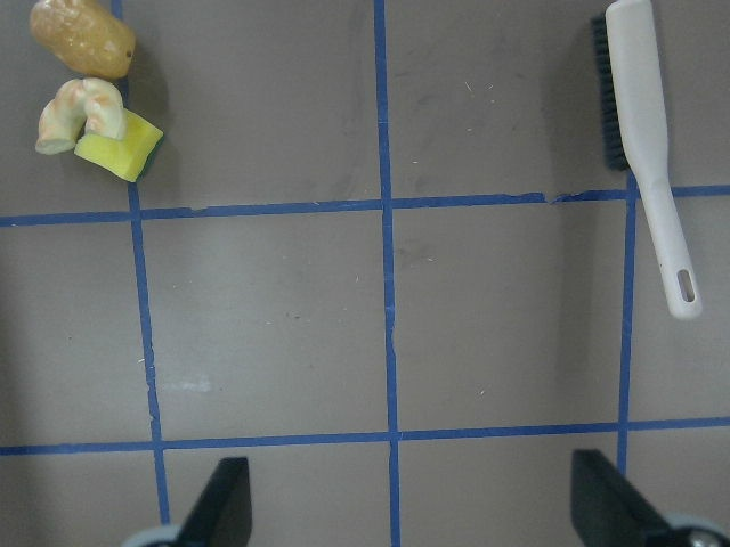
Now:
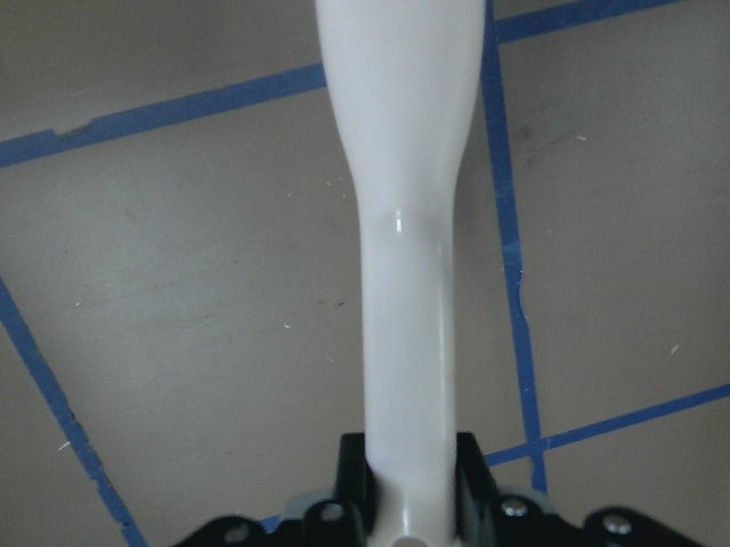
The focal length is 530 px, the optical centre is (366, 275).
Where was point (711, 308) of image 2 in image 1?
[504, 371]
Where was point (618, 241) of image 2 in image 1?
[449, 318]
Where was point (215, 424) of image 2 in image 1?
[220, 367]
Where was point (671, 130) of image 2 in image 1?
[478, 266]
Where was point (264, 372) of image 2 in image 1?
[252, 344]
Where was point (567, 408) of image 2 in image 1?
[415, 414]
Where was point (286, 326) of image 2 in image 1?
[269, 322]
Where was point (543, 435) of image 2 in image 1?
[399, 429]
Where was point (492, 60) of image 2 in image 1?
[389, 216]
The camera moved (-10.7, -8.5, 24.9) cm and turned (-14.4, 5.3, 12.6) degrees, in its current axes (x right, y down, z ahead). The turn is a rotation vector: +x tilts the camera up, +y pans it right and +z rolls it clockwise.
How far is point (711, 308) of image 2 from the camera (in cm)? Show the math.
Match in image 1: (504, 371)
Lens distortion: small
Corrected for the turn = (504, 371) rotated by (14.4, -5.3, -12.6) degrees = (455, 211)
Parallax in x = 455 - 711 = -256 px
Pixels from centre = 455 - 366 = 89 px
Depth = (focal length · move right - pixels from centre · move ahead) / parallax = (530 · (-10.7) - 89 · 24.9) / (-256) = (-5671 - 2216.1) / (-256) = -7887.1 / (-256) = 30.8 cm
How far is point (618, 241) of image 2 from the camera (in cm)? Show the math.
Match in image 1: (449, 318)
Lens distortion: small
Corrected for the turn = (449, 318) rotated by (14.4, -5.3, -12.6) degrees = (393, 171)
Parallax in x = 393 - 618 = -225 px
Pixels from centre = 393 - 366 = 27 px
Depth = (focal length · move right - pixels from centre · move ahead) / parallax = (530 · (-10.7) - 27 · 24.9) / (-225) = (-5671 - 672.3) / (-225) = -6343.3 / (-225) = 28.2 cm
